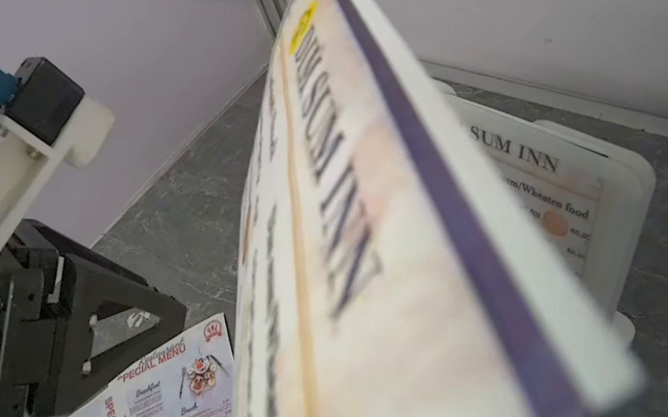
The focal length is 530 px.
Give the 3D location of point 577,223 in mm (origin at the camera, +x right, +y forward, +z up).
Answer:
(117, 300, -6)

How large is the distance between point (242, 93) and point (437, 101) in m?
0.767

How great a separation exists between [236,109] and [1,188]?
546 millimetres

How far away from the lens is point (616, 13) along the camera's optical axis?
0.507m

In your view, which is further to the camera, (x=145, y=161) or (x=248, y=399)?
(x=145, y=161)

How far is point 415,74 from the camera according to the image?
0.080 m

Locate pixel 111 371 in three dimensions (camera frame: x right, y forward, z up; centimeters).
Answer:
(-10.3, 23.2, -7.0)

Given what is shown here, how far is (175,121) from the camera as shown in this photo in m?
0.743

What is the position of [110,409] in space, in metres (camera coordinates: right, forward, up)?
(-0.225, 0.505, -0.189)

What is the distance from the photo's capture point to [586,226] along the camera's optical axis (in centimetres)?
29.7

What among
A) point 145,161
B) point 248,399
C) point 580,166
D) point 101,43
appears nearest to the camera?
point 248,399

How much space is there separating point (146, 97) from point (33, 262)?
53.6cm

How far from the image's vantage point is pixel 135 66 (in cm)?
66.9

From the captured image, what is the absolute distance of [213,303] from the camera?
553 millimetres

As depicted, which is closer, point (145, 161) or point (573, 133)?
point (573, 133)

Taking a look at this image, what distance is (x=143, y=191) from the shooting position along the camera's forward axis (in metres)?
0.739

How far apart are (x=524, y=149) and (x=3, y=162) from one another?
256 millimetres

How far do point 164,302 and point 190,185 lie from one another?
0.435 m

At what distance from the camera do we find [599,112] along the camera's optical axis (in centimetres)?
56.6

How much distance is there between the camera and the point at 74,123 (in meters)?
0.221

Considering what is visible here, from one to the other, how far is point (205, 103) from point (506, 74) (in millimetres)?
399

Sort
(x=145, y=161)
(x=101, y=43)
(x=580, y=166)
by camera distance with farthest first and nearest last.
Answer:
(x=145, y=161) > (x=101, y=43) > (x=580, y=166)
